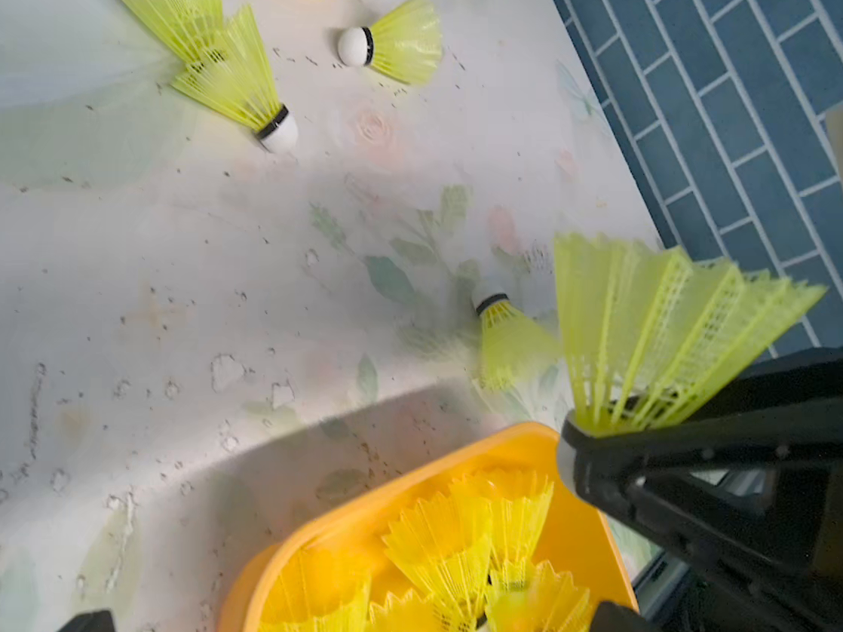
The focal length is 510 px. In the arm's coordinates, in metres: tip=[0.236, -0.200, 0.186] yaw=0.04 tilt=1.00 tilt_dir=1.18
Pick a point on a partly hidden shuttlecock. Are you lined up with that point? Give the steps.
Partly hidden shuttlecock: pixel (509, 339)
Where the gripper would land if lowered vertically: (141, 585)
Gap right in the image ~ 0.230 m
Gap up in the image ~ 0.149 m
Image right, in the arm's axes = (cos(yaw), sin(yaw)) = (cos(0.04), sin(0.04)) = (0.999, 0.040)
Image up, in the arm's axes = (-sin(yaw), cos(yaw)) = (-0.040, 0.999)
Move = gap right * image right + gap up * image up = 0.230 * (0.999, 0.040) + 0.149 * (-0.040, 0.999) = (0.224, 0.158) m
Goal = tip + move = (0.236, -0.200) + (0.224, 0.158) = (0.460, -0.042) m
Distance to move = sqrt(0.224**2 + 0.158**2) = 0.274 m
Lined up (within 0.02 m)? 0.274 >= 0.02, so no
